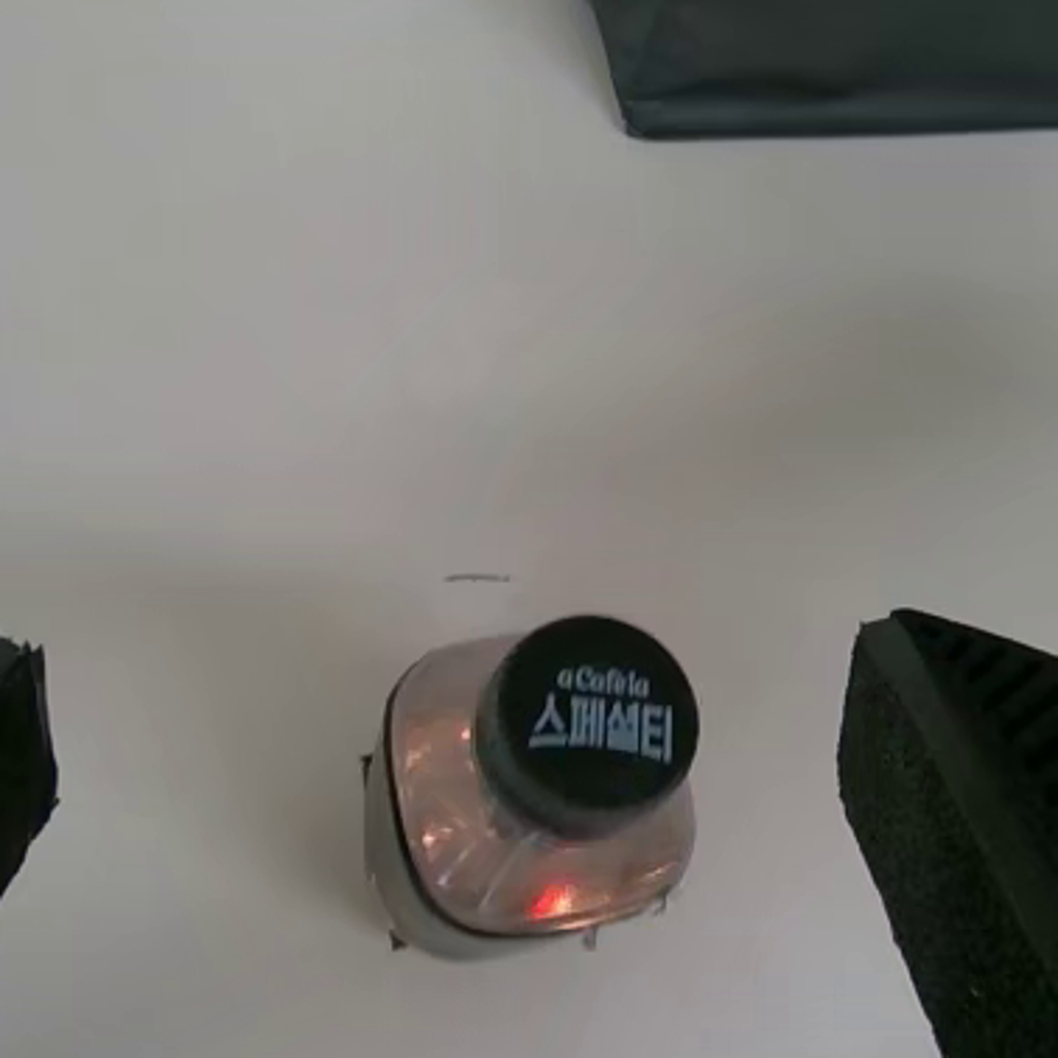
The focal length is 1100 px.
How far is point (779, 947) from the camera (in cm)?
35.3
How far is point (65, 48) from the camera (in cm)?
43.9
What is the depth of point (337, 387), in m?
0.40
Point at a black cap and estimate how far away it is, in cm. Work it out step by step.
Location: (586, 717)
Endpoints: (492, 678), (685, 775)
Size in the image = sqrt((685 - 492)^2 + (775 - 678)^2) = 216 px
Real size ≈ 3.9 cm
Depth = focal length * real size / size in the image = 1100 * 3.9 / 216 = 19.9 cm
